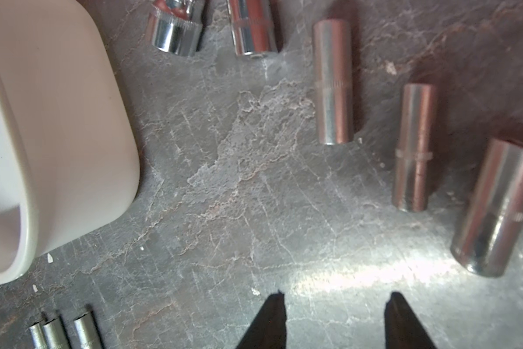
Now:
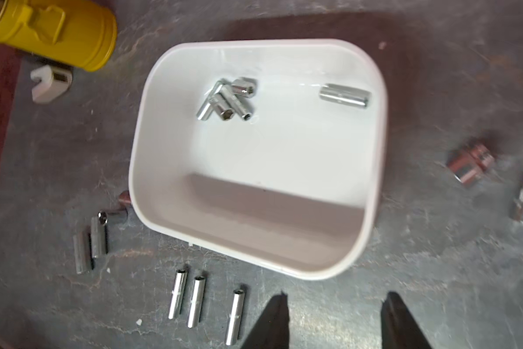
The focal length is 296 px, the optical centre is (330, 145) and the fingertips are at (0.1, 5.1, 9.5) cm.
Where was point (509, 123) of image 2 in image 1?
out of view
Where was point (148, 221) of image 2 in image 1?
out of view
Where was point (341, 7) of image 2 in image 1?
out of view
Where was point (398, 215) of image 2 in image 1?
[163, 138]
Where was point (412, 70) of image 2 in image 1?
out of view
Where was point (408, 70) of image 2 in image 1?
out of view
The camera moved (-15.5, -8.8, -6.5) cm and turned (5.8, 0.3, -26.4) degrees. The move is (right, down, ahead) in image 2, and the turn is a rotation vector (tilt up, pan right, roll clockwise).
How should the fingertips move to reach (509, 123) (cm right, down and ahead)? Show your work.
Match in image 1: out of view, so can't triangulate
Depth by eye ≈ 22.8 cm
Right of the camera = (x − centre x) × depth / focal length = (509 − 330) × 22.8 / 296 = 13.8 cm
Down from the camera = (y − centre y) × depth / focal length = (123 − 145) × 22.8 / 296 = -1.7 cm
Offset = (right, down, depth) − fingertips = (13.8, -1.7, 22.8) − (0.1, 5.1, 9.5) = (13.7, -6.8, 13.3) cm
If I closed now, would that point be between the fingertips? no
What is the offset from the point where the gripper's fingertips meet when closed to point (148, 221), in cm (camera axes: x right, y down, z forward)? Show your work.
Match in image 1: out of view, so can't triangulate
Depth by eye ≈ 27.0 cm
Right of the camera ≈ -16.7 cm
Down from the camera ≈ 6.5 cm
Offset = (right, down, depth) − fingertips = (-16.7, 6.5, 27.0) − (0.1, 5.1, 9.5) = (-16.8, 1.4, 17.5) cm
If I closed now, would that point be between the fingertips? no
